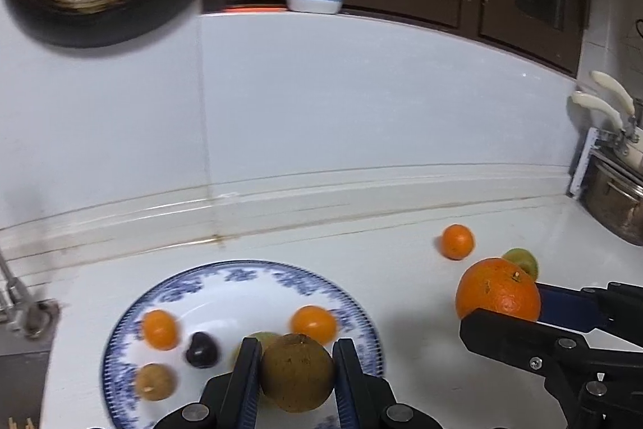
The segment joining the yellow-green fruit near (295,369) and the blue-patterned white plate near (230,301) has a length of 0.209 m.
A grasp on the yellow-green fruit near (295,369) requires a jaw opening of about 0.026 m.
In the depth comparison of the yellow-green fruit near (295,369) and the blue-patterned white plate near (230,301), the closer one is the yellow-green fruit.
